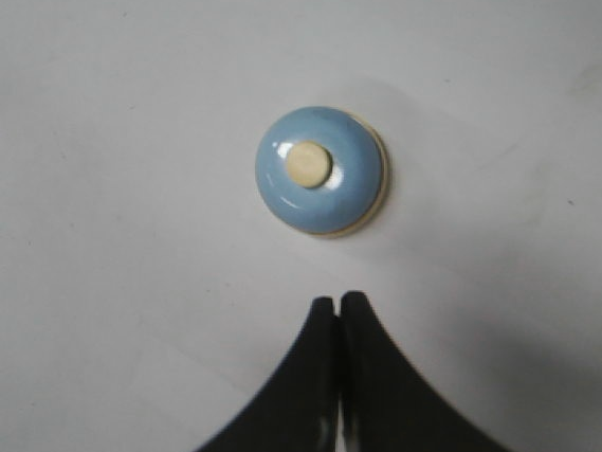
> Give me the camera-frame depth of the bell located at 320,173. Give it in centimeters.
About 23.3 centimeters from the camera.
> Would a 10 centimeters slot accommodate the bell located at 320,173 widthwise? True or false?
true
